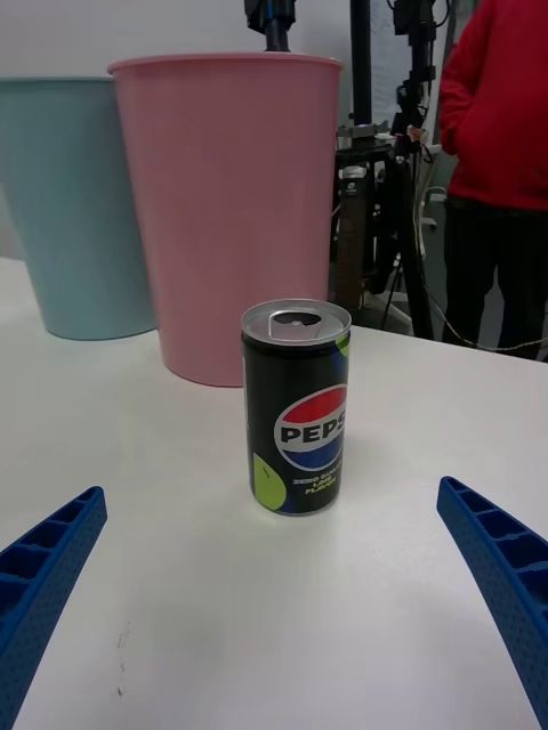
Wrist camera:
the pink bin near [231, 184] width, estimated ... 13.9 cm
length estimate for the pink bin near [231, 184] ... 21.6 cm
